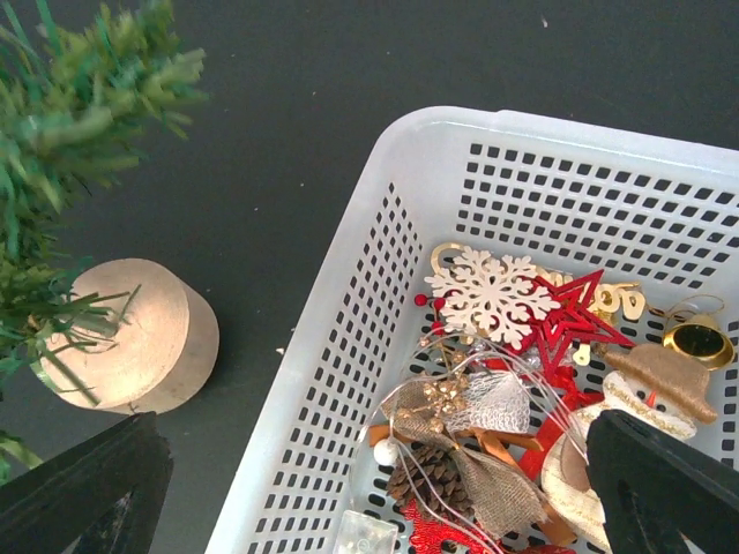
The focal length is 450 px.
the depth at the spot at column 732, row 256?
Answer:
26.3 centimeters.
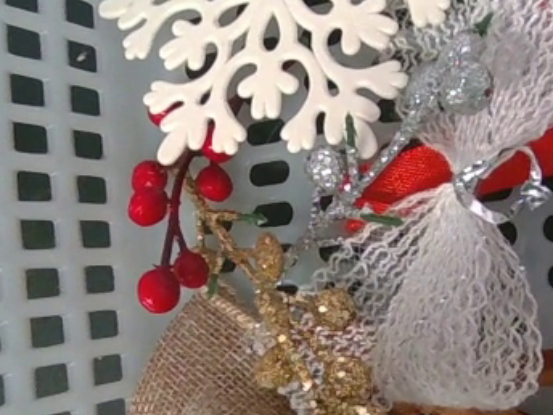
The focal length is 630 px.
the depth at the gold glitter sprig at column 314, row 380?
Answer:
12.0 centimeters.
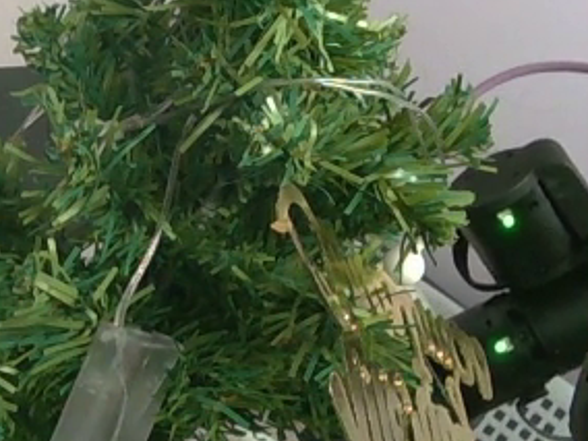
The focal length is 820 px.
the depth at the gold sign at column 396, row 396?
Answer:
23.1 centimeters.
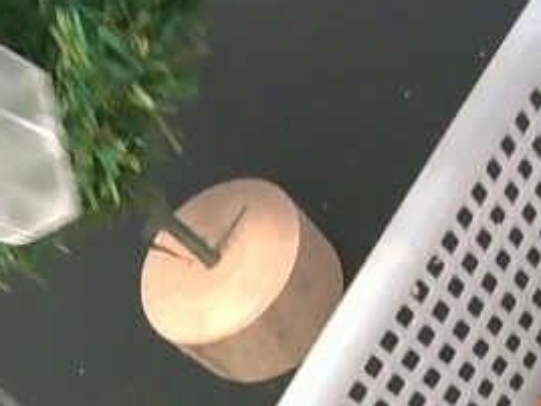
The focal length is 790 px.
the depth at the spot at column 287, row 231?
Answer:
38.1 centimeters.
